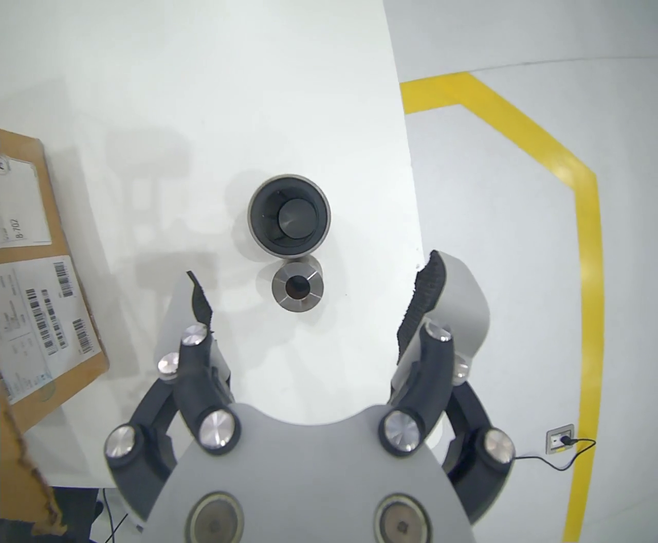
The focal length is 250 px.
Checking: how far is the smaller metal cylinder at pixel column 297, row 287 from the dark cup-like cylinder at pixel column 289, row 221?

2.6 in.

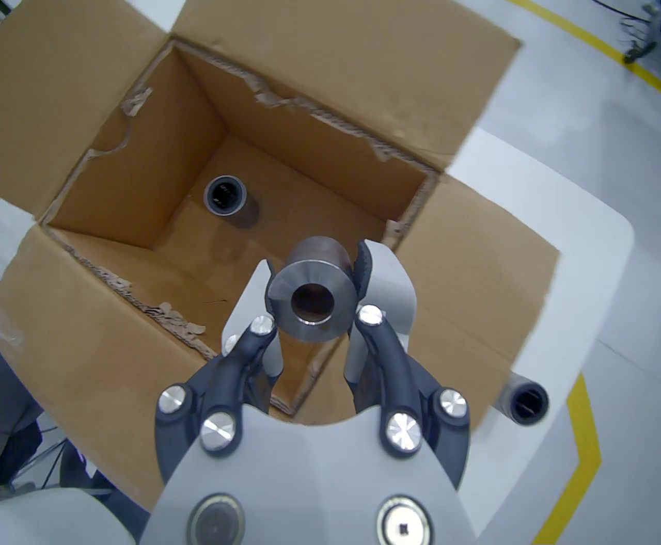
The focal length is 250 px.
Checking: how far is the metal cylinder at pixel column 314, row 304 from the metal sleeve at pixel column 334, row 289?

0.5 in.

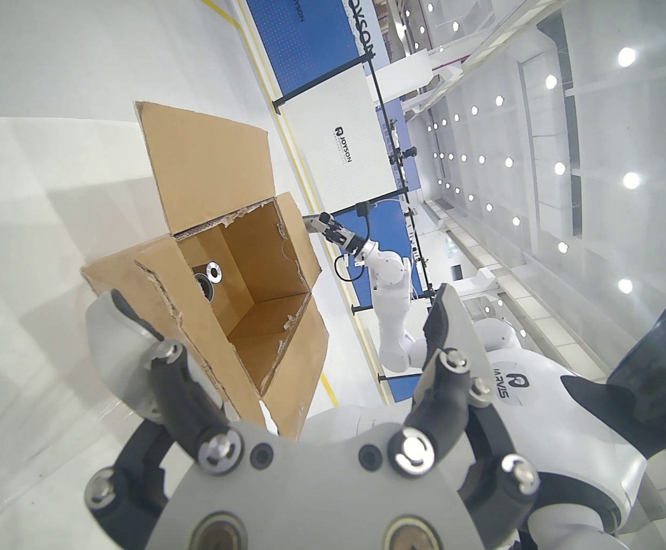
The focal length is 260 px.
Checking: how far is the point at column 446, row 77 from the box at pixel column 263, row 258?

272.6 in.

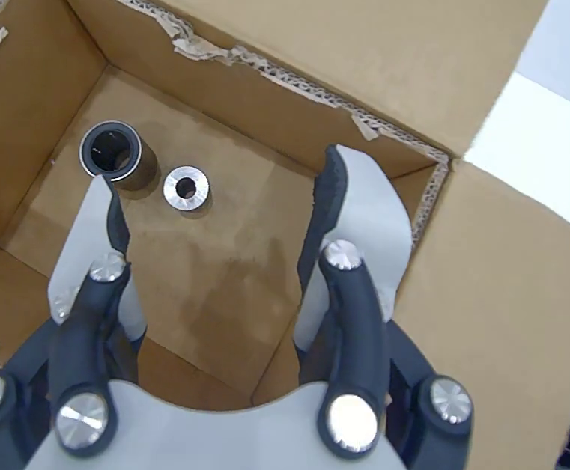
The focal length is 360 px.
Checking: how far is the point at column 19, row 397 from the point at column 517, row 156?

18.1 in.

